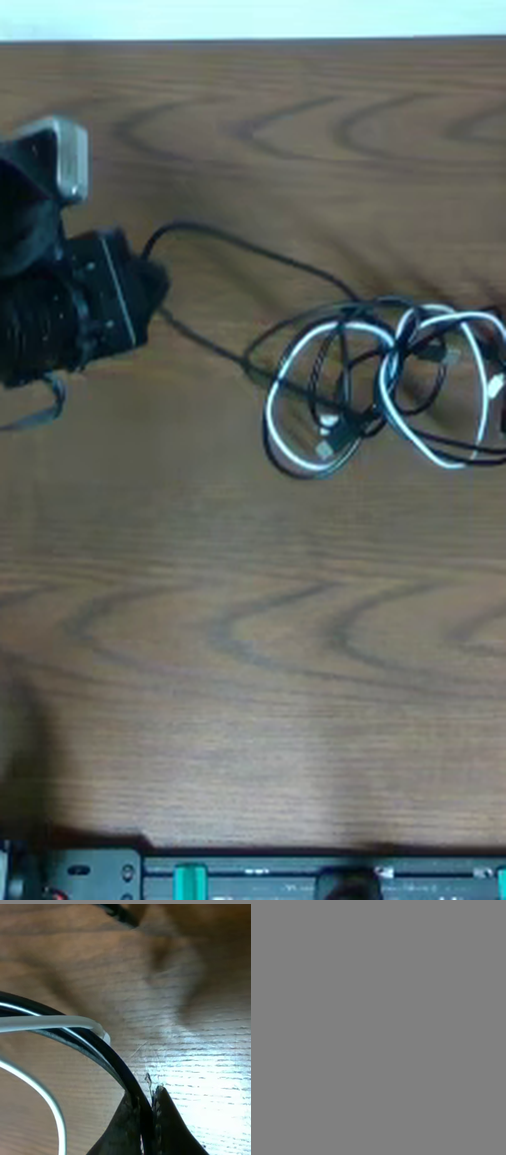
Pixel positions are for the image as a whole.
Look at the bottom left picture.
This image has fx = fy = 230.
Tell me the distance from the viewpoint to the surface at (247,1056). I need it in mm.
117 millimetres

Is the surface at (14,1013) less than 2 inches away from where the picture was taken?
No

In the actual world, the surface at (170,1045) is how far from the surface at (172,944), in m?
0.057 metres

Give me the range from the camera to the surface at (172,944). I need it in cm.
11.5 centimetres

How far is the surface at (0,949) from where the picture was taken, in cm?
16.3 centimetres

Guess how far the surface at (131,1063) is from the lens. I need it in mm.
150 millimetres

